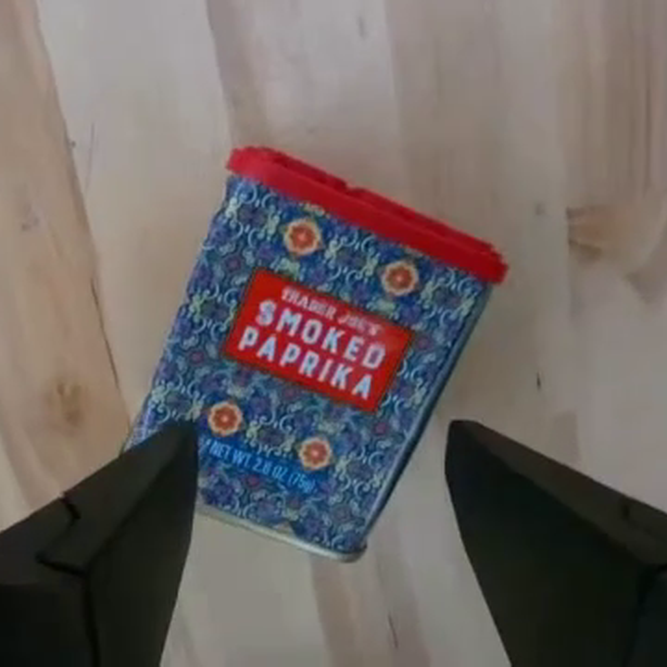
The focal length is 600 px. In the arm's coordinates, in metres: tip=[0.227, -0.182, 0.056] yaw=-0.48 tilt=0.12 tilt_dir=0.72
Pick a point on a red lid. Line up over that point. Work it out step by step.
Red lid: at (256, 163)
Where the gripper would land: (313, 398)
Gap right in the picture ≈ -0.012 m
Gap up in the picture ≈ 0.050 m
Picture right, in the arm's axes = (cos(yaw), sin(yaw)) = (cos(-0.48), sin(-0.48)) = (0.887, -0.462)
Picture up, in the arm's axes = (-sin(yaw), cos(yaw)) = (0.462, 0.887)
Move = gap right × picture right + gap up × picture up = -0.012 × (0.887, -0.462) + 0.050 × (0.462, 0.887) = (0.012, 0.050) m
Goal = tip + move = (0.227, -0.182) + (0.012, 0.050) = (0.239, -0.132) m
Distance to move = √(0.012² + 0.050²) = 0.051 m
Lined up already (within 0.02 m)? 0.051 ≥ 0.02, so no
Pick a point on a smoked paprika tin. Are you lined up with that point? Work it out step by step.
Smoked paprika tin: at (338, 288)
Where the gripper would land: (313, 398)
Gap right in the picture ≈ 0.005 m
Gap up in the picture ≈ 0.025 m
Picture right, in the arm's axes = (cos(yaw), sin(yaw)) = (cos(-0.48), sin(-0.48)) = (0.887, -0.462)
Picture up, in the arm's axes = (-sin(yaw), cos(yaw)) = (0.462, 0.887)
Move = gap right × picture right + gap up × picture up = 0.005 × (0.887, -0.462) + 0.025 × (0.462, 0.887) = (0.016, 0.020) m
Goal = tip + move = (0.227, -0.182) + (0.016, 0.020) = (0.243, -0.162) m
Distance to move = √(0.016² + 0.020²) = 0.026 m
Lined up (within 0.02 m)? 0.026 ≥ 0.02, so no
